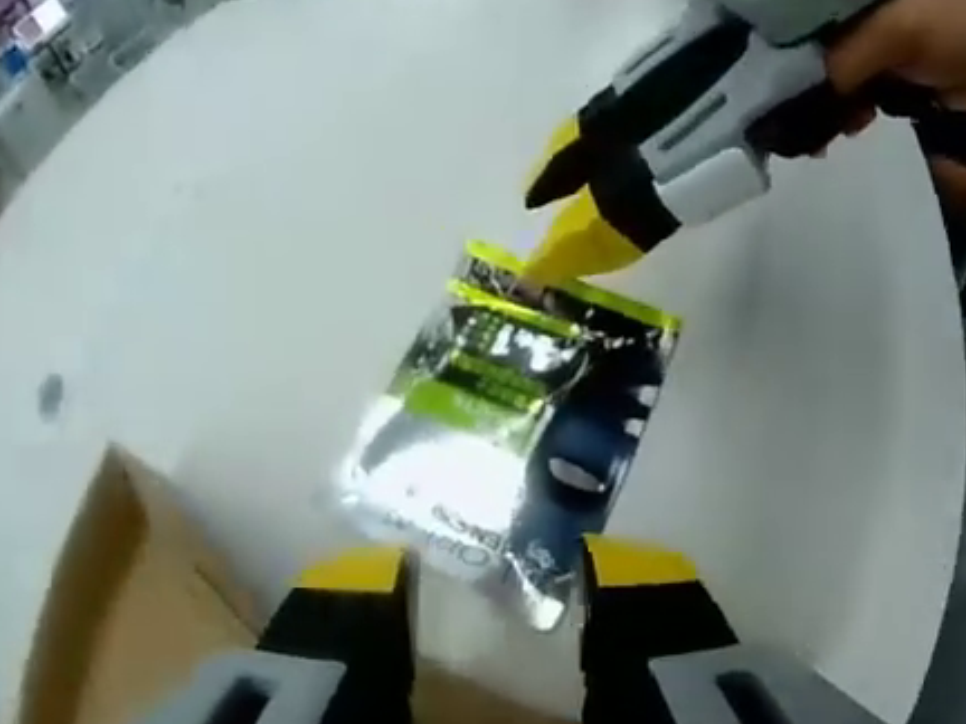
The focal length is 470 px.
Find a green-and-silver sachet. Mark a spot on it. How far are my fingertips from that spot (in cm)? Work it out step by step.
Where the fingertips would meet: pixel (489, 516), depth: about 12.4 cm
Green-and-silver sachet: pixel (515, 427), depth: about 21.2 cm
Ahead = object depth - fingertip depth = 21.2 - 12.4 = 8.8 cm
Right of the fingertips: about 1.0 cm
Down from the fingertips: about -0.8 cm
Straight-line distance = sqrt(ahead^2 + right^2 + down^2) = sqrt(8.8^2 + 1.0^2 + (-0.8)^2) = 8.9 cm
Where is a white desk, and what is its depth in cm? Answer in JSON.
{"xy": [258, 182], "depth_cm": 32.2}
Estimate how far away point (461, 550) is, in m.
0.187
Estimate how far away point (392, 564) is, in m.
0.093
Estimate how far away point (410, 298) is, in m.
0.252
